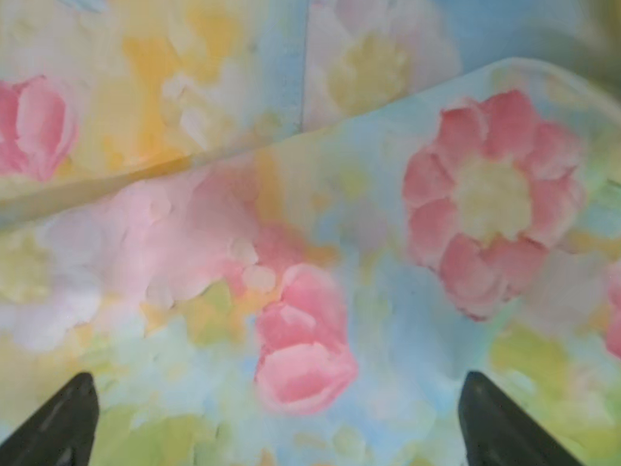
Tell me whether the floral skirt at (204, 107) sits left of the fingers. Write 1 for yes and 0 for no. 1
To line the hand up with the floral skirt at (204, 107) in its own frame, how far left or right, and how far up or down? Go 2.5 centimetres left and 4.6 centimetres up.
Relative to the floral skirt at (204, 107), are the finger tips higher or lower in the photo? In the photo, the finger tips appear lower than the floral skirt at (204, 107).
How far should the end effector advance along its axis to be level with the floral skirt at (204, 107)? Still 7.0 centimetres.
